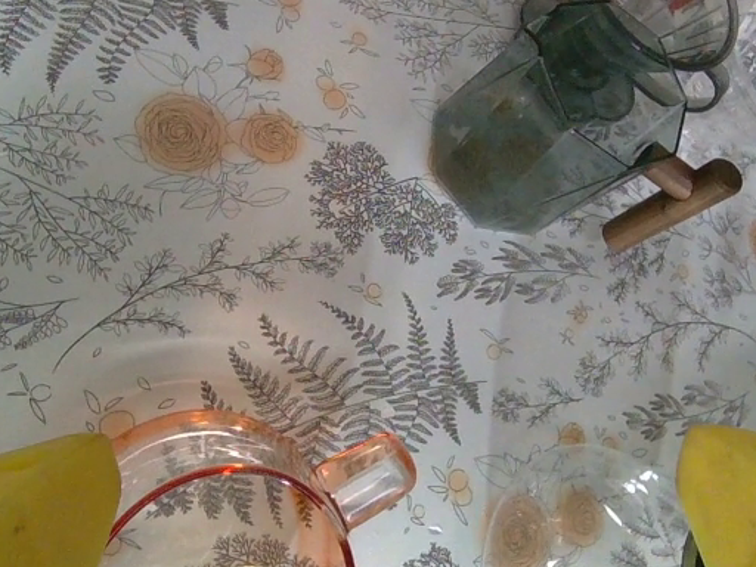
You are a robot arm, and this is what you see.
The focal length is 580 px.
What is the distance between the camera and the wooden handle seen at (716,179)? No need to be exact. ~27 centimeters
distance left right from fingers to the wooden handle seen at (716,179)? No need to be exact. right by 15 centimeters
